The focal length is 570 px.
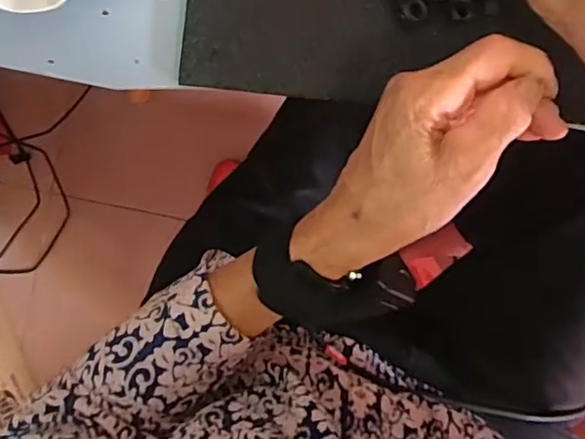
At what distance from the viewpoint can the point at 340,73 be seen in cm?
31.2

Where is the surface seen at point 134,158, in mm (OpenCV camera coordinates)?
(-311, -122, 1084)

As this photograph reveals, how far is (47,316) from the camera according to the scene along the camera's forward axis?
41.02 inches

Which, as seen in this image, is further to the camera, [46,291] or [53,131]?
[46,291]

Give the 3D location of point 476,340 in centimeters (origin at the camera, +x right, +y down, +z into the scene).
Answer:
(14.0, 8.9, 48.1)

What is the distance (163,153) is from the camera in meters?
1.126

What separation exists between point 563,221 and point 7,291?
2.861 ft

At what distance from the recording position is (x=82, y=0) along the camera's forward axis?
293mm

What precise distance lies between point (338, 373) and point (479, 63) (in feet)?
0.738

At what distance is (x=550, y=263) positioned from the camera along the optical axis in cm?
46.7

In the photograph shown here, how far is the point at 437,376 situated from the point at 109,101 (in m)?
0.766

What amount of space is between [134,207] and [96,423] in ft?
2.756

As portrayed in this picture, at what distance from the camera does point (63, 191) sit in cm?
98.5

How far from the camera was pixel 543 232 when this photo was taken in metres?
0.466

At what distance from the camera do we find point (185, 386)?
1.101ft

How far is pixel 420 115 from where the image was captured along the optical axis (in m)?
0.263

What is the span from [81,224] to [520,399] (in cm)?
82.3

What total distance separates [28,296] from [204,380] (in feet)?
2.587

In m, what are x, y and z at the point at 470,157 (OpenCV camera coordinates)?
(0.078, -0.030, 0.262)
